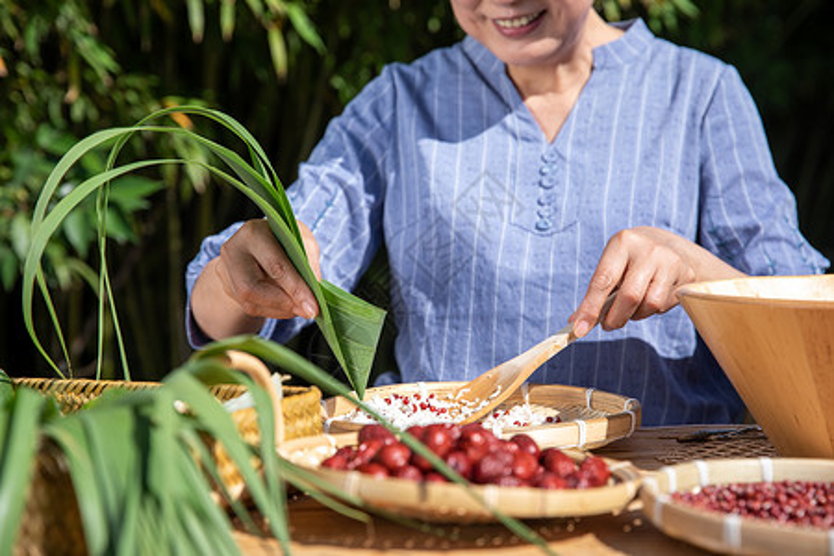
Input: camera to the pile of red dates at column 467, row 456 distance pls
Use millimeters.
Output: The depth is 1184 mm.
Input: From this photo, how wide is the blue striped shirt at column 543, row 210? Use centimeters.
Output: Around 42.0 cm, I'd say.
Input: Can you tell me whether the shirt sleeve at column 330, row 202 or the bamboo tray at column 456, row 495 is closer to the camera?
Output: Closer: the bamboo tray
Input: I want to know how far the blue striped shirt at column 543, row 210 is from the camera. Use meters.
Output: Estimated at 1.863 m.
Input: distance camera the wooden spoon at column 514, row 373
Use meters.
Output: 1.516 m.
